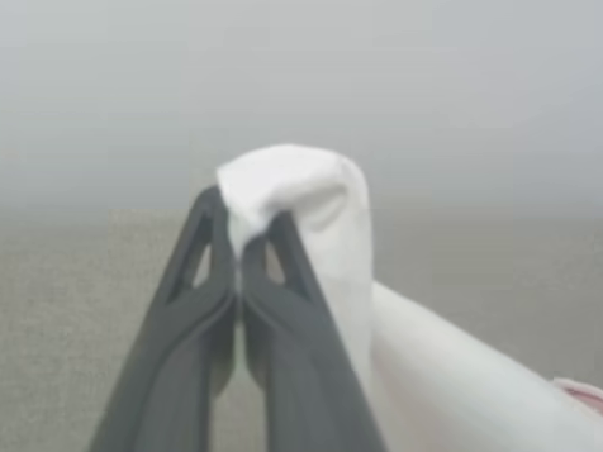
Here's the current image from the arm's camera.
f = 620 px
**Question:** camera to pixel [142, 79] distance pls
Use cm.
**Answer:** Roughly 52.6 centimeters from the viewpoint.

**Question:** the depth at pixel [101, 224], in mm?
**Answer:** Looks like 439 millimeters.

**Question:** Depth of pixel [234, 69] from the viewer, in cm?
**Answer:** Roughly 53.8 centimeters.

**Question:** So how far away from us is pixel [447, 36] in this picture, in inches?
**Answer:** Maybe 22.2 inches.

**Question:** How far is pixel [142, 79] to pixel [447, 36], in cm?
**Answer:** It comes to 27.9 centimeters.

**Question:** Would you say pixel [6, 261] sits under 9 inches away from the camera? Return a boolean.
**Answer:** false

